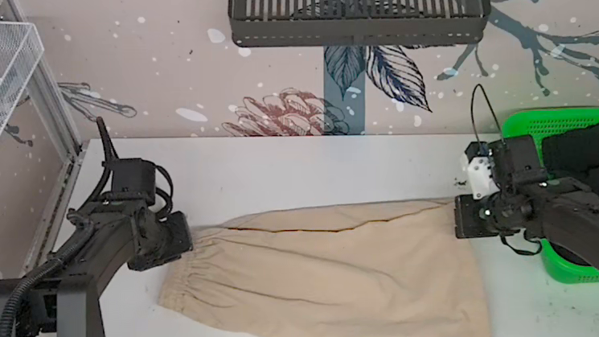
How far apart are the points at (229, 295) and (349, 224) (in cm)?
24.9
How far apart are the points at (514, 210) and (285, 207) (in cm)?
46.3
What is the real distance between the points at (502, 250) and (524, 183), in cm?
30.3
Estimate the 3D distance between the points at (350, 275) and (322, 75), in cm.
40.7
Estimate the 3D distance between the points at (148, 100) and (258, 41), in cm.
37.4
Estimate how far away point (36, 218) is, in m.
1.163
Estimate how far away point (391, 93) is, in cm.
119.7
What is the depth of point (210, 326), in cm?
95.0
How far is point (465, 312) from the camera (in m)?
0.932
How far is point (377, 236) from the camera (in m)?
1.065
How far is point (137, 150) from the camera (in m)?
1.234
